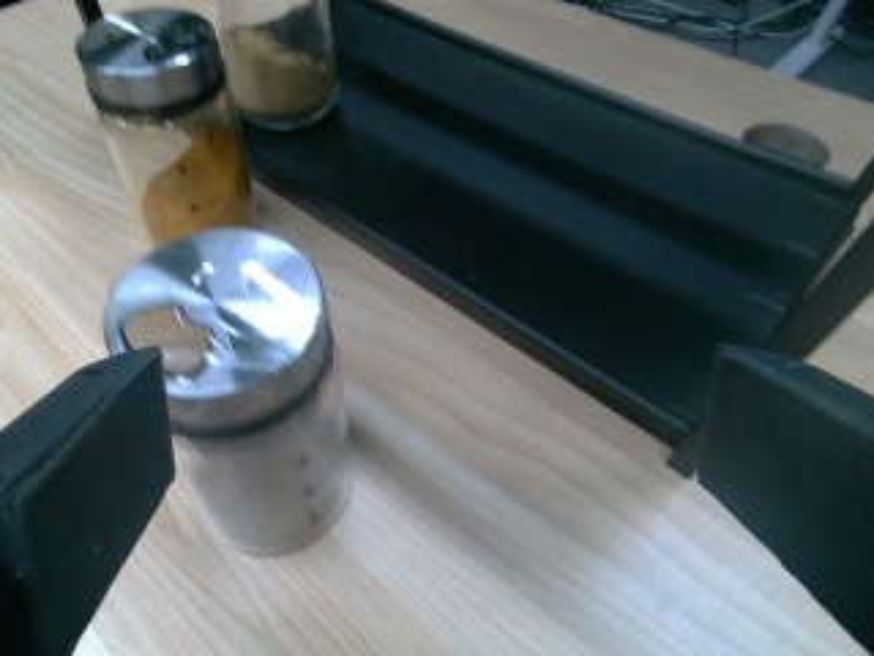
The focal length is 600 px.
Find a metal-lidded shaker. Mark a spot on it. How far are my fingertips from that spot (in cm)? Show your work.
Where the fingertips would meet: at (423, 363), depth ≈ 11.2 cm
Metal-lidded shaker: at (146, 47), depth ≈ 22.7 cm
Ahead = object depth - fingertip depth = 22.7 - 11.2 = 11.5 cm
Right of the fingertips ≈ -9.7 cm
Down from the fingertips ≈ -11.5 cm
Straight-line distance = √(ahead² + right² + down²) = √(11.5² + (-9.7)² + (-11.5)²) = 18.9 cm
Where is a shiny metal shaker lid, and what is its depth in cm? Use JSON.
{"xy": [238, 280], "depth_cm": 15.2}
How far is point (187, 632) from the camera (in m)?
0.182
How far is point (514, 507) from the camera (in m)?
0.207
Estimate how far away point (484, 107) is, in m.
0.369
